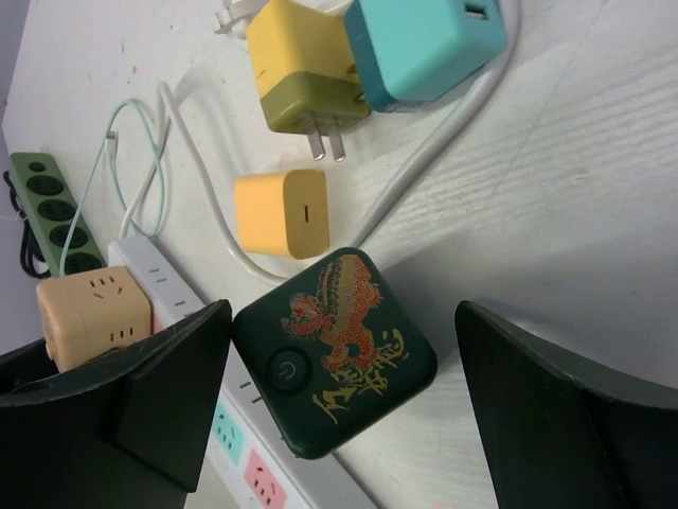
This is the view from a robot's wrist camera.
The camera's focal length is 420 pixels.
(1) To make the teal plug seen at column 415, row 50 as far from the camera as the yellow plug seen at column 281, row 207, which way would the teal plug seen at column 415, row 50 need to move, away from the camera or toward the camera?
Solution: Away from the camera
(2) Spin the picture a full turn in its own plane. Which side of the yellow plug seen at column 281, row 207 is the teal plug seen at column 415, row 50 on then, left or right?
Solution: Right
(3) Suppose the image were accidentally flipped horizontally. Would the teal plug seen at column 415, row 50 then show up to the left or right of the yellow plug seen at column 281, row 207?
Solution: Left
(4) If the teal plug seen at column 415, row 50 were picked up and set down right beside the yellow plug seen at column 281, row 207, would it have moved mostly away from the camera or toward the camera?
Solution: Away from the camera
